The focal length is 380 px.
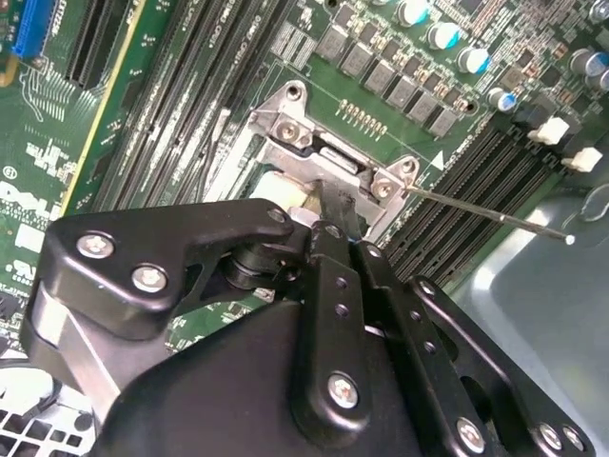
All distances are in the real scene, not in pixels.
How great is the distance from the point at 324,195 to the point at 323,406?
9.7 cm

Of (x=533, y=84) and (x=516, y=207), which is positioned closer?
(x=533, y=84)

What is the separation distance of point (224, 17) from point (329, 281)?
0.100 meters

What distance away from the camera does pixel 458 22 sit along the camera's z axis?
135mm

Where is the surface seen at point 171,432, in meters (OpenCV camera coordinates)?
(-0.018, 0.028, 0.051)

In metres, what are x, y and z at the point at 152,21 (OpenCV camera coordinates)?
(-0.046, -0.063, 0.115)

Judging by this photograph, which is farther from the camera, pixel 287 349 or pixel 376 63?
pixel 376 63

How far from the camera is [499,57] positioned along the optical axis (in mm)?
142

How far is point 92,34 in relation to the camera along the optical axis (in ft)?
0.409

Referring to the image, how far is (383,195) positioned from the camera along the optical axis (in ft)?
0.523

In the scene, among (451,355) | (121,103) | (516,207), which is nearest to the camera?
(451,355)

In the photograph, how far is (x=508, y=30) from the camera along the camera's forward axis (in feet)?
0.450

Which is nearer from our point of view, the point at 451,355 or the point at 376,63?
the point at 451,355

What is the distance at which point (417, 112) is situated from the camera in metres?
0.144

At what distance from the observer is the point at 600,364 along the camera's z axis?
0.411 feet

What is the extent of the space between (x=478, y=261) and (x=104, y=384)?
0.173 metres

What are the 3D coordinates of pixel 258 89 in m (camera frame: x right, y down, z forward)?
(-0.017, -0.052, 0.143)

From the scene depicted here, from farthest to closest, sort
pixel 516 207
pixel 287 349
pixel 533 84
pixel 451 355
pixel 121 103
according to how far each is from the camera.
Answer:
pixel 516 207
pixel 533 84
pixel 121 103
pixel 451 355
pixel 287 349

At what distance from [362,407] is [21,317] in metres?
0.203

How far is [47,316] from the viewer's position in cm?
6.9

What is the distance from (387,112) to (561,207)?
91 millimetres

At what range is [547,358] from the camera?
141 mm

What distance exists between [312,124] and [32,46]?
3.98 inches
